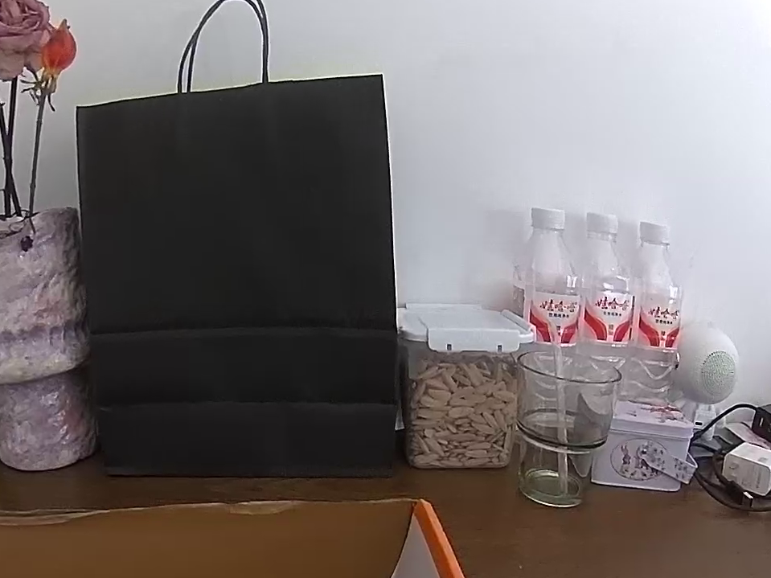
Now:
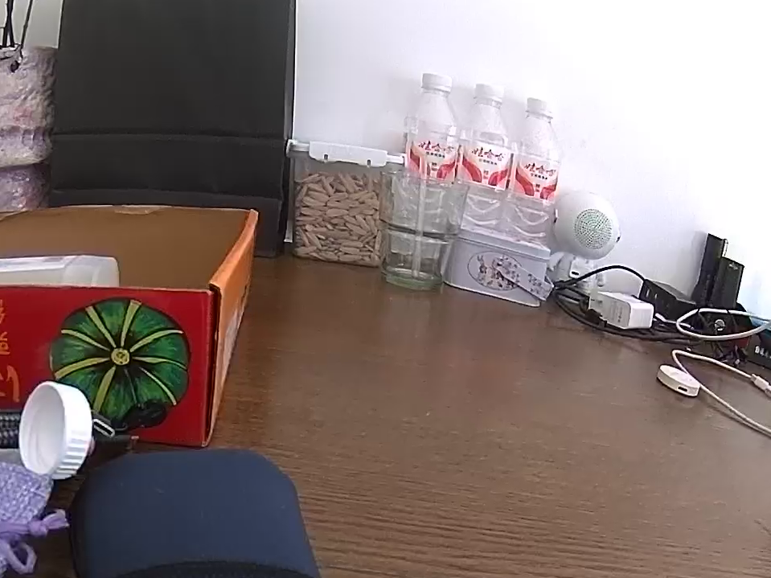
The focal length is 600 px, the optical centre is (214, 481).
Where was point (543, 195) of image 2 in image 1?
[669, 343]
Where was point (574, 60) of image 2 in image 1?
[678, 164]
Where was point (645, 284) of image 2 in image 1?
[758, 414]
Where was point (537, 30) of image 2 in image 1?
[639, 132]
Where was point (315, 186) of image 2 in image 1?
[435, 383]
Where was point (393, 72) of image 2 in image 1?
[491, 205]
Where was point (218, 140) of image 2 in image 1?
[311, 333]
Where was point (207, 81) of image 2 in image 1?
[287, 254]
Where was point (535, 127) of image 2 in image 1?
[653, 258]
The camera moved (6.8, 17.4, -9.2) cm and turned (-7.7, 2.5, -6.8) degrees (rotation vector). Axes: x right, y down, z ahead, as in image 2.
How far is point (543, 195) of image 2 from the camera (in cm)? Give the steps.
In image 1: (669, 343)
Lens distortion: too large to triangulate
Depth ~ 53.0 cm
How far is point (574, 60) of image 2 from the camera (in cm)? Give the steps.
In image 1: (678, 164)
Lens distortion: too large to triangulate
Depth ~ 46.8 cm
